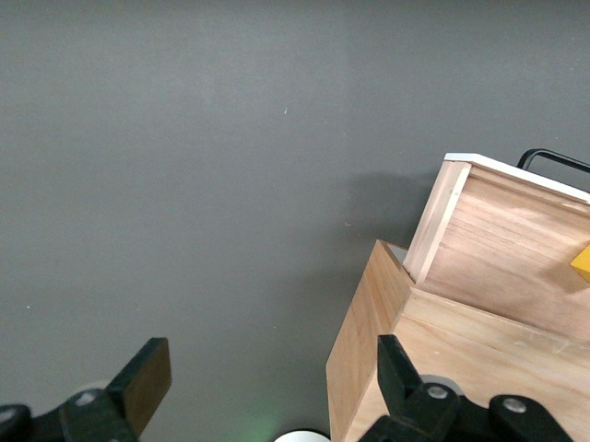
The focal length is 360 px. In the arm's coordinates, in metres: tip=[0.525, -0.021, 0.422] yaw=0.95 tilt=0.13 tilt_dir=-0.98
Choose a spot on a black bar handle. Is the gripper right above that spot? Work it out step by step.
Black bar handle: at (548, 154)
Going straight down, the gripper lands at: (303, 207)
Gap right in the picture ≈ 0.290 m
Gap up in the picture ≈ 0.082 m
Picture right, in the arm's axes = (cos(yaw), sin(yaw)) = (cos(0.95), sin(0.95)) = (0.582, 0.813)
Picture up, in the arm's axes = (-sin(yaw), cos(yaw)) = (-0.813, 0.582)
Move = gap right * picture right + gap up * picture up = 0.290 * (0.582, 0.813) + 0.082 * (-0.813, 0.582) = (0.102, 0.283) m
New position = tip + move = (0.525, -0.021) + (0.102, 0.283) = (0.627, 0.262) m
Length of the move = sqrt(0.102^2 + 0.283^2) = 0.301 m
Lined up (within 0.02 m)? 0.301 >= 0.02, so no
